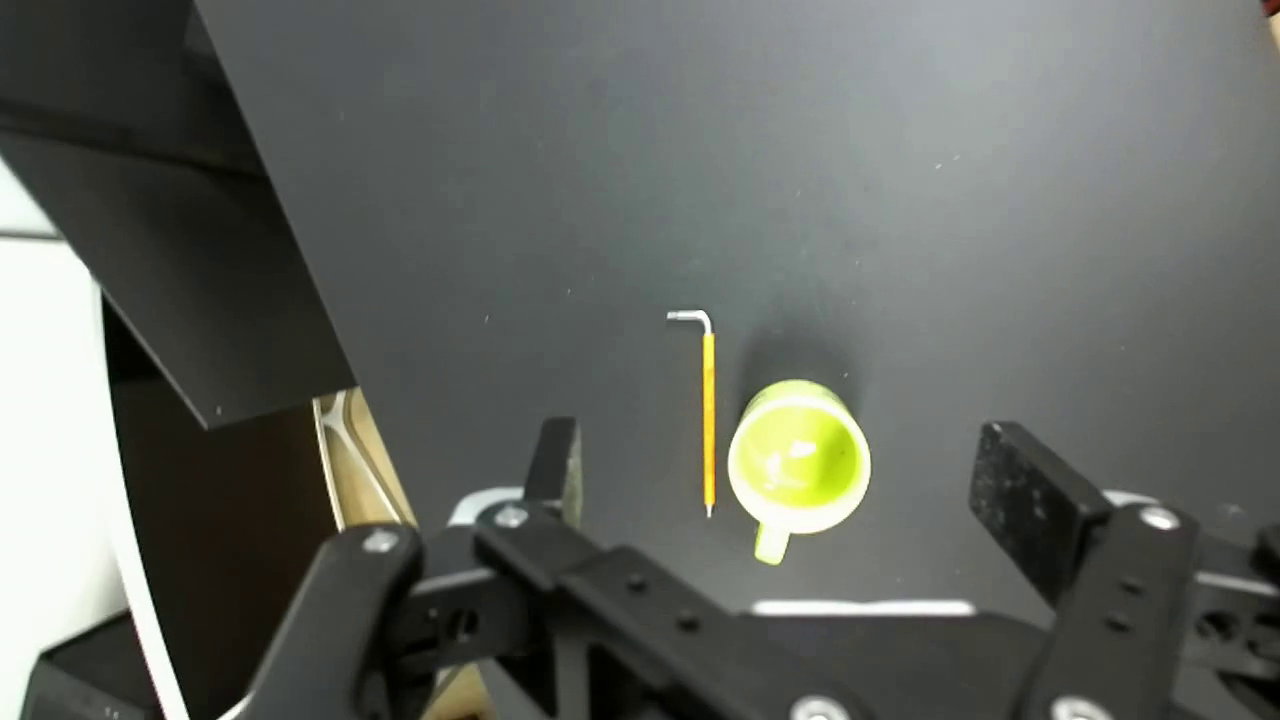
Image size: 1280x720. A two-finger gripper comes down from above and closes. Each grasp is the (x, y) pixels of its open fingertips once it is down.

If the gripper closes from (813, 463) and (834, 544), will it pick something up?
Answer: Yes

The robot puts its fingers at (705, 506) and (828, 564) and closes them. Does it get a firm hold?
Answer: No

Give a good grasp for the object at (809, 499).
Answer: [[720, 439], [851, 397]]

